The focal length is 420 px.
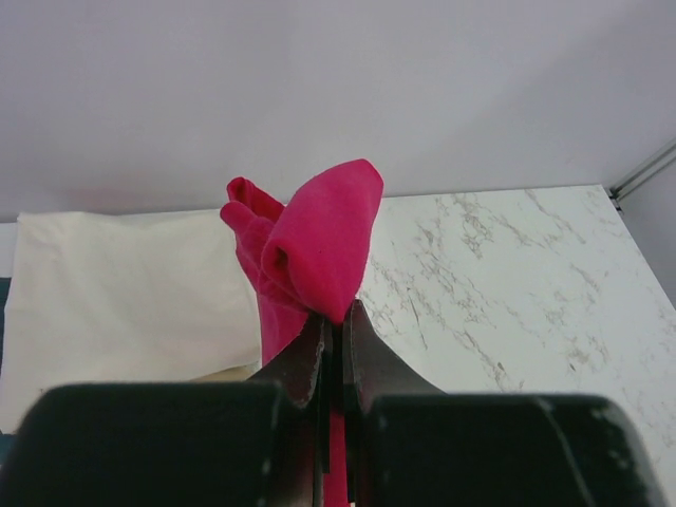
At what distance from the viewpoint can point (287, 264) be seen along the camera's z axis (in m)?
0.13

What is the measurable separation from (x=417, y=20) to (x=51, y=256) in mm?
470

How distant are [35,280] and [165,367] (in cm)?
17.4

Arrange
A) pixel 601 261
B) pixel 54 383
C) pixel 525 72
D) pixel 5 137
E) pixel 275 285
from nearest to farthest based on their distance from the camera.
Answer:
pixel 275 285 → pixel 54 383 → pixel 5 137 → pixel 525 72 → pixel 601 261

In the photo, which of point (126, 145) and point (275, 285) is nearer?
point (275, 285)

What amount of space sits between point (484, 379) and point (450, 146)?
0.36 meters

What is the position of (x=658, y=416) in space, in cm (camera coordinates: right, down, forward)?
(49.7, 25.5, 64.6)

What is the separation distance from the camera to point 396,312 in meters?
0.63

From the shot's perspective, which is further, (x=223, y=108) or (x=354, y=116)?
(x=354, y=116)

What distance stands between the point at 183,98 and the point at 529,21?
40.3cm

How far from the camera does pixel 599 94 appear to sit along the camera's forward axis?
2.016 feet

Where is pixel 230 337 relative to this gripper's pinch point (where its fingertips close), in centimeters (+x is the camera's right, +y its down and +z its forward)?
(-11.5, 6.6, 27.7)

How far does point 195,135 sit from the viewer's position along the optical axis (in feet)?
1.68

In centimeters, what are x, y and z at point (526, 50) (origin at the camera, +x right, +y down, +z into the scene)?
(22.6, -25.3, 50.7)

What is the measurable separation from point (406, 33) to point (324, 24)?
92 millimetres

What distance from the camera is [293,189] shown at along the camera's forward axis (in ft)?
2.16

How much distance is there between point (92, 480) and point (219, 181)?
23.86 inches

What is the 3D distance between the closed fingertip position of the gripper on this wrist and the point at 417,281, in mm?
529

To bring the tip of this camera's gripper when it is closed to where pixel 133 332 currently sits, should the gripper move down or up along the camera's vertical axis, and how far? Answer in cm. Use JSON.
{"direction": "down", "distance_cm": 5.8}

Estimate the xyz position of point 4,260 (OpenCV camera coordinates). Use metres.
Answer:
(-0.442, 0.007, 0.533)

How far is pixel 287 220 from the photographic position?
0.433ft

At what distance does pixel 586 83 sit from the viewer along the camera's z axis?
58.6 centimetres

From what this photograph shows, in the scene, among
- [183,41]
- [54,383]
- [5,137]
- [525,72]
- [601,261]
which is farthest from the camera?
[601,261]

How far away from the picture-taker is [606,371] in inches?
26.15

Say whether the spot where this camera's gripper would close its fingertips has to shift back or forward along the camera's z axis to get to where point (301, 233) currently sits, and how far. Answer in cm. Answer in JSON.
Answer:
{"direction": "back", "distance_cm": 2.2}

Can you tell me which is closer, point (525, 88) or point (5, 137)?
point (5, 137)

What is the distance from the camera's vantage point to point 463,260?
70.4 centimetres
